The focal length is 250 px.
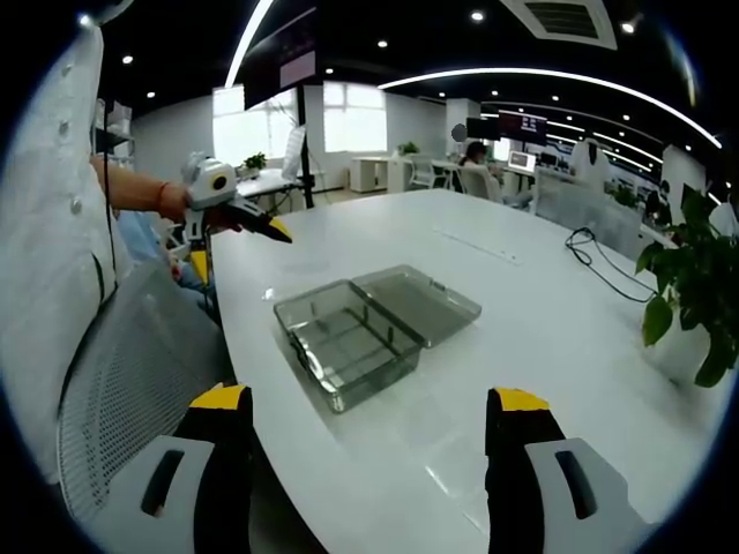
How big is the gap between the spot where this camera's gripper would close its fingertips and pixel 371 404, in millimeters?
120

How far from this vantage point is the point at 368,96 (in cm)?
455.8

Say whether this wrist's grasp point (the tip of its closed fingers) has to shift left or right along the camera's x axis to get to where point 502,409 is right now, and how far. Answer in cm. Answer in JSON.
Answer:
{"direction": "right", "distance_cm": 5.0}

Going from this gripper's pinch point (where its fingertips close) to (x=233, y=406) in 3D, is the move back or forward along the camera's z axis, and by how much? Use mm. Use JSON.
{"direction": "back", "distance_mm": 47}

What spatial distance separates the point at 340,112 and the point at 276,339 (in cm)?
567.6

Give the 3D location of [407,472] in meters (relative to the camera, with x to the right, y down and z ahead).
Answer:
(0.032, 0.164, 0.162)

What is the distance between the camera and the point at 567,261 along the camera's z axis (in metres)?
0.505

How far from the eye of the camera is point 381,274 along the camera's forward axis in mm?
392

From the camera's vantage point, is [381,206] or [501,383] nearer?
[501,383]

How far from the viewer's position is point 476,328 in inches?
12.57

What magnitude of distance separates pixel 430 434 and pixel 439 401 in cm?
4.1

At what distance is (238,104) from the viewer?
333.4 centimetres

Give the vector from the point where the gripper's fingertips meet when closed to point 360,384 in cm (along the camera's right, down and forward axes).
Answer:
(-1.3, 3.3, 8.5)

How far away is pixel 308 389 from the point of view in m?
0.243

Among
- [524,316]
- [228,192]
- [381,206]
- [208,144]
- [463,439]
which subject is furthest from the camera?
[208,144]

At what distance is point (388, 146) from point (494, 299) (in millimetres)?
5977

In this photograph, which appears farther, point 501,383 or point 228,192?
point 228,192

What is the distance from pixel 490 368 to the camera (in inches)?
10.09

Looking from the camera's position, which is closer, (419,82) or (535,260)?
(535,260)

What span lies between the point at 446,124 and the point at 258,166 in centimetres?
536.1

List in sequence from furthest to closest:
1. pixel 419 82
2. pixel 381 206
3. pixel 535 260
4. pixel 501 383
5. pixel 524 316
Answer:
pixel 419 82 > pixel 381 206 > pixel 535 260 > pixel 524 316 > pixel 501 383

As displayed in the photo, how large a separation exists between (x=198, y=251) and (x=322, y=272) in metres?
0.247

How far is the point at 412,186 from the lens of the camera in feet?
12.379

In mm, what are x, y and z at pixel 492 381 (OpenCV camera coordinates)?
(140, 114, 239)

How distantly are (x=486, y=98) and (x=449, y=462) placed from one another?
677.5cm

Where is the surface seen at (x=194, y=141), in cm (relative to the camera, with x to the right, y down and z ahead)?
(-338.0, -271.1, 319.1)

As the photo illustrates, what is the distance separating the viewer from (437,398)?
22.9 cm
